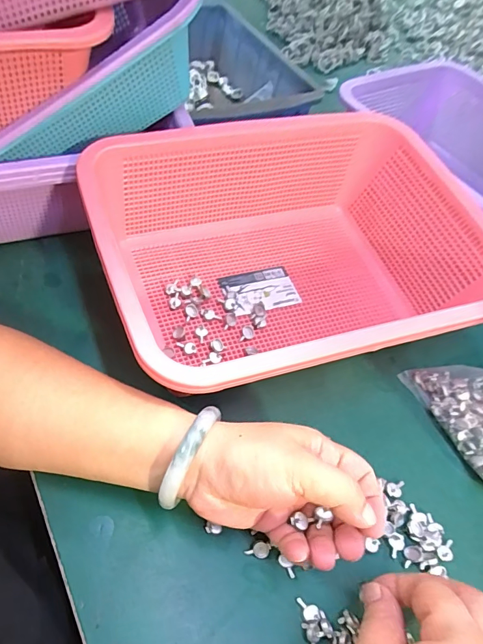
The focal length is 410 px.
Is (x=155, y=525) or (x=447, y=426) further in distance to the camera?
(x=447, y=426)

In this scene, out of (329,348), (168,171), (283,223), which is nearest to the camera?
(329,348)

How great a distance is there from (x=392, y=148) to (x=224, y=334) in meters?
0.233

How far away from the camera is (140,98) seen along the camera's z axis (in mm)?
366

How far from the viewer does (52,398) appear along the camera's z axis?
0.222m

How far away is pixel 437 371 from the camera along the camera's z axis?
0.385 m

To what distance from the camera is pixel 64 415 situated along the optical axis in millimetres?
219

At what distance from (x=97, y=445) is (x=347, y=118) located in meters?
0.363

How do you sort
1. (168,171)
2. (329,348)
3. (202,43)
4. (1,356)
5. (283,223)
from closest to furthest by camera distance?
(1,356)
(329,348)
(168,171)
(283,223)
(202,43)

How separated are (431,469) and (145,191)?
325mm

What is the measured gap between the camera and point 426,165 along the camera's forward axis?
0.424m

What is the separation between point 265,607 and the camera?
23.1 centimetres

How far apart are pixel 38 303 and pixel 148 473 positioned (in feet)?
0.678

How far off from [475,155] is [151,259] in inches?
17.99

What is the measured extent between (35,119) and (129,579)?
1.085ft

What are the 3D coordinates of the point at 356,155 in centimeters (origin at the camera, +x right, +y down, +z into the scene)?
(9.5, -14.2, 45.9)

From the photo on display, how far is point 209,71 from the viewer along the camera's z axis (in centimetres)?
65.2

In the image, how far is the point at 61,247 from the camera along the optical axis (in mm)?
396

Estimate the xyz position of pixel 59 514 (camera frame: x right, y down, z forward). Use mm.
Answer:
(-124, 131, 234)

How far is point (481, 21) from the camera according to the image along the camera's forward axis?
0.923 meters

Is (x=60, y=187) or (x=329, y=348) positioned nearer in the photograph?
(x=329, y=348)

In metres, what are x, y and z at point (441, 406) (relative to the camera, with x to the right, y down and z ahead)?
(0.156, 0.078, 0.366)

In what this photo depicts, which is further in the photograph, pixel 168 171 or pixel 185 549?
pixel 168 171
